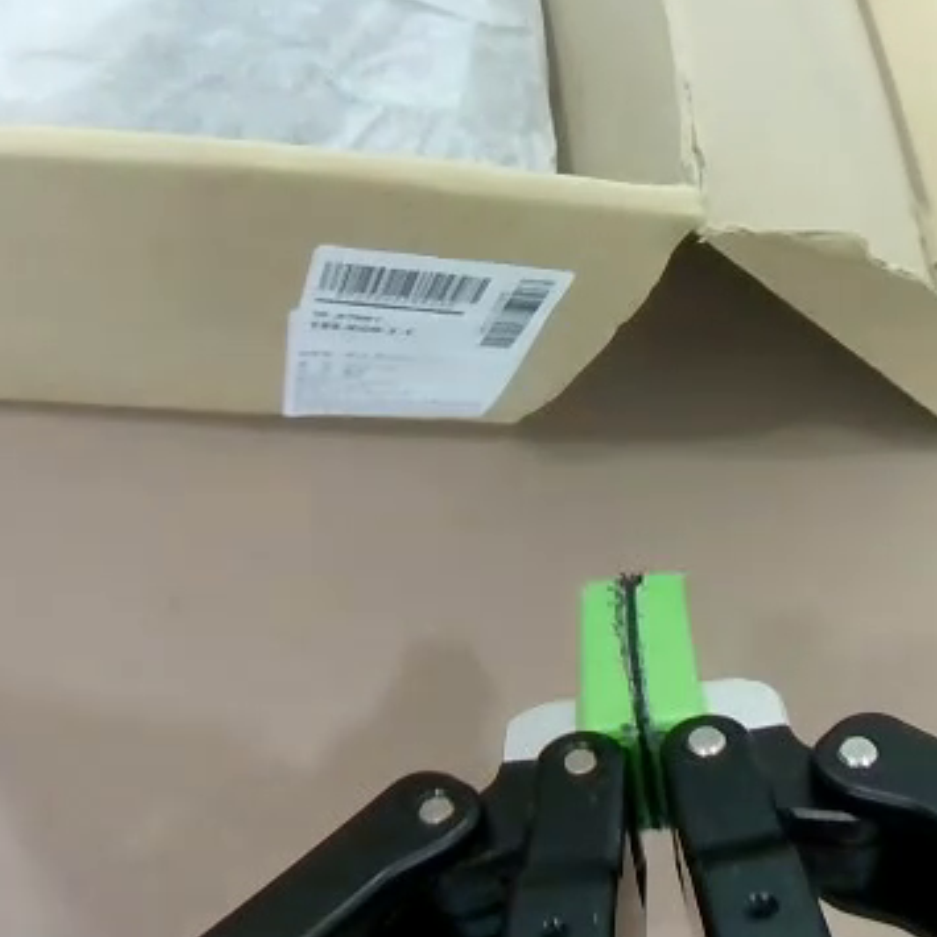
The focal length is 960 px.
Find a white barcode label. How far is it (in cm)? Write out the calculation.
Location: (397, 333)
Opposite edges: (288, 329), (528, 348)
Size in the image = √((528 − 288)² + (348 − 329)²) = 241 px
Real size ≈ 5.0 cm
Distance from the camera = focal length × real size / size in the image = 960 × 5.0 / 241 = 19.9 cm
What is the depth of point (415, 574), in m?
0.244
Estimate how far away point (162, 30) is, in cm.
18.2
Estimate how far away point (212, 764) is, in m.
0.206
